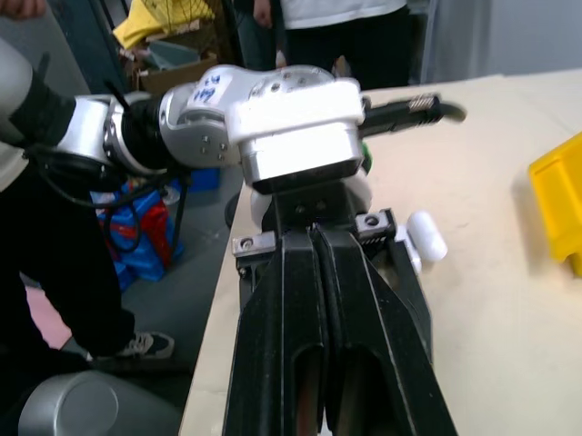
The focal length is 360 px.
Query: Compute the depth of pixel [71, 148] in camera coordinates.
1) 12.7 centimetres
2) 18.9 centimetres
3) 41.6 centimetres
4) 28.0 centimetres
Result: 4)
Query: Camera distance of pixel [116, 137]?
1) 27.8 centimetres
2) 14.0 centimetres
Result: 1)
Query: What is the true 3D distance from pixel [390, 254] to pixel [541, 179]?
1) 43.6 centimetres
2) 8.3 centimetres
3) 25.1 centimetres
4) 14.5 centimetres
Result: 3)
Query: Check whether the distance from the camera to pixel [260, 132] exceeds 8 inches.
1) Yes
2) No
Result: 2)
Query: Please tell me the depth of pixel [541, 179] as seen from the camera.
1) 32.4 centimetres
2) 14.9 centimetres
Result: 1)
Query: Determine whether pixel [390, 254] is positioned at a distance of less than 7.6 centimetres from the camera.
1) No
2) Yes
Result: 1)
